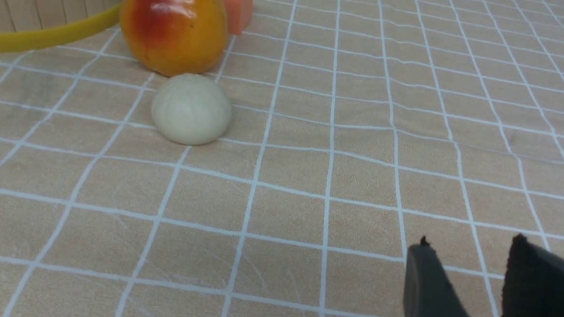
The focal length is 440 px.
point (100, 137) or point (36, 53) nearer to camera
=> It looks like point (100, 137) is nearer.
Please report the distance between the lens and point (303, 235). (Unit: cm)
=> 25.8 centimeters or so.
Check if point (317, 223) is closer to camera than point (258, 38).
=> Yes.
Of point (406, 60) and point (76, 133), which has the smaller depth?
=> It looks like point (76, 133) is nearer.
